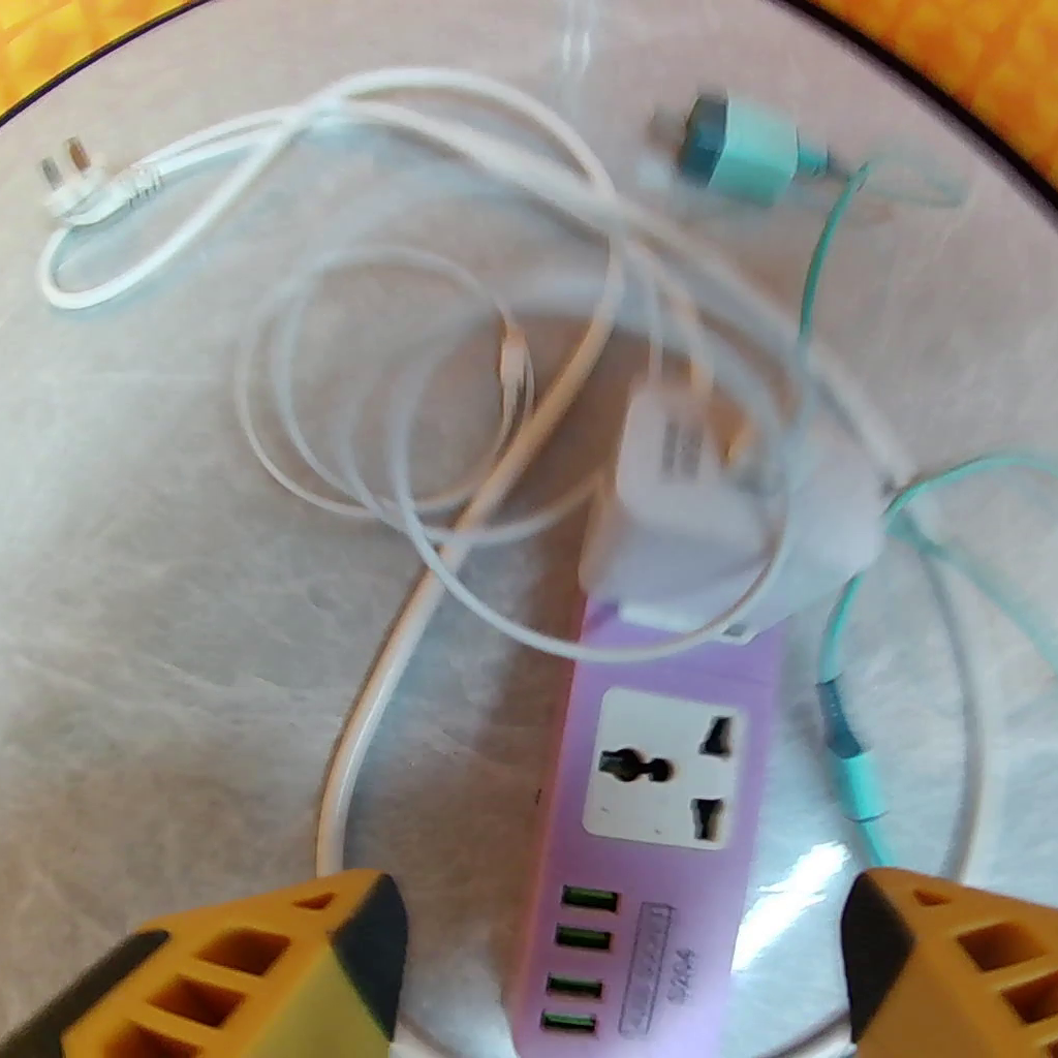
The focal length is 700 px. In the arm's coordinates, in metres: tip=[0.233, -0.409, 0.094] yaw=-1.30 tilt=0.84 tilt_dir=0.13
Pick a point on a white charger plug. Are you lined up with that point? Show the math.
White charger plug: pixel (677, 497)
Where the gripper would land, going straight down: (531, 848)
Offset right in the image ≈ 0.019 m
Offset up in the image ≈ 0.059 m
Image right, in the arm's axes = (cos(yaw), sin(yaw)) = (cos(-1.30), sin(-1.30)) = (0.267, -0.964)
Image up, in the arm's axes = (-sin(yaw), cos(yaw)) = (0.964, 0.267)
Move = offset right × image right + offset up × image up = 0.019 × (0.267, -0.964) + 0.059 × (0.964, 0.267) = (0.062, -0.003) m
Goal = tip + move = (0.233, -0.409) + (0.062, -0.003) = (0.295, -0.412) m
Length of the move = √(0.062² + (-0.003)²) = 0.062 m
Lined up (within 0.02 m)? 0.062 ≥ 0.02, so no
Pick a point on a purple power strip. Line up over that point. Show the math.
Purple power strip: pixel (656, 828)
Where the gripper would land, going straight down: (531, 848)
Offset right in the image ≈ 0.027 m
Offset up in the image ≈ 0.004 m
Image right, in the arm's axes = (cos(yaw), sin(yaw)) = (cos(-1.30), sin(-1.30)) = (0.267, -0.964)
Image up, in the arm's axes = (-sin(yaw), cos(yaw)) = (0.964, 0.267)
Move = offset right × image right + offset up × image up = 0.027 × (0.267, -0.964) + 0.004 × (0.964, 0.267) = (0.011, -0.025) m
Goal = tip + move = (0.233, -0.409) + (0.011, -0.025) = (0.244, -0.434) m
Length of the move = √(0.011² + (-0.025)²) = 0.027 m
Lined up already (within 0.02 m)? 0.027 ≥ 0.02, so no
